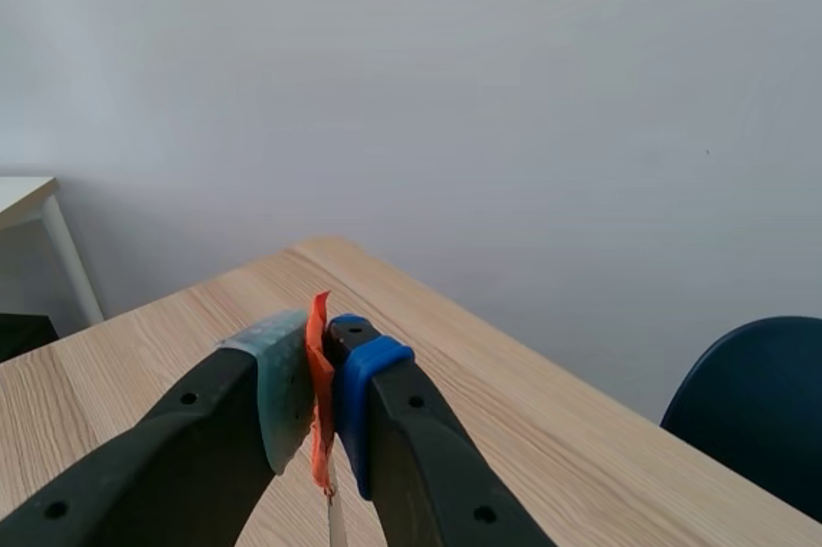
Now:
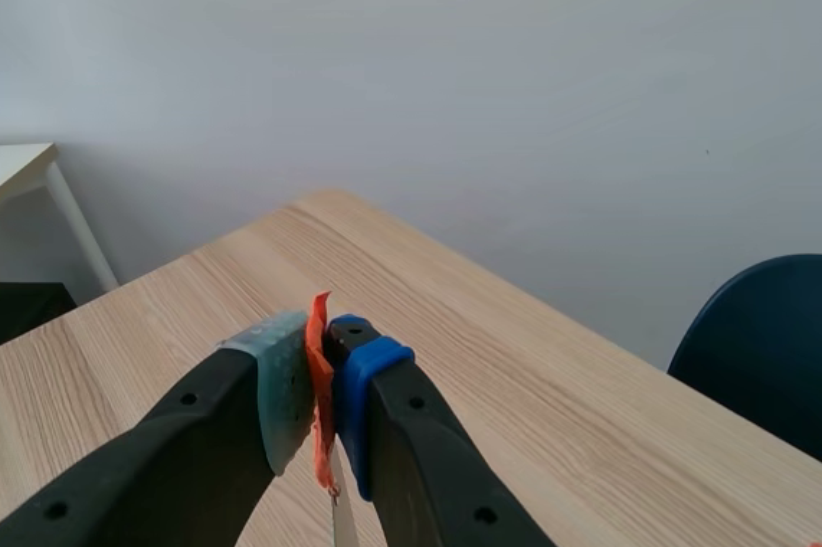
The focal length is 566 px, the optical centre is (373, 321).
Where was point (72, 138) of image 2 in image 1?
[72, 173]
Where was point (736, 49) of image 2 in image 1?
[718, 128]
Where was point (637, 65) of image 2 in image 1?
[626, 137]
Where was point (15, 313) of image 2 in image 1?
out of view
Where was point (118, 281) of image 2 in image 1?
[105, 317]
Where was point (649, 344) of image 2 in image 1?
[634, 407]
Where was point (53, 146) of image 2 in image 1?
[54, 179]
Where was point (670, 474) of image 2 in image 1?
[667, 527]
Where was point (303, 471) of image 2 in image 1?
[293, 510]
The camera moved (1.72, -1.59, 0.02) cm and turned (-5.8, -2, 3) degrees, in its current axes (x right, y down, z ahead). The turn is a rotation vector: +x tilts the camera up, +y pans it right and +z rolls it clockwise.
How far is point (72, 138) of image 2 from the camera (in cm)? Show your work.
Same point in image 1: (72, 173)
Lens distortion: small
Corrected for the turn = (72, 173) rotated by (5.8, 2, -3) degrees = (79, 129)
Disparity in y = 129 − 138 = -9 px, too small to triangulate
Depth ≈ 110.0 cm
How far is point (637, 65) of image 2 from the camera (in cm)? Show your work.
Same point in image 1: (626, 137)
Lens distortion: small
Corrected for the turn = (626, 137) rotated by (5.8, 2, -3) degrees = (649, 53)
Disparity in x = 649 − 637 = 12 px
Pixels from centre = 649 − 373 = 276 px
Depth = (focal length × move right − pixels from centre × move ahead) ÷ disparity = (566 × 1.72 − 276 × 0.02) ÷ 12 = (973.52 − 5.52) ÷ 12 = 968 ÷ 12 = 80.7 cm
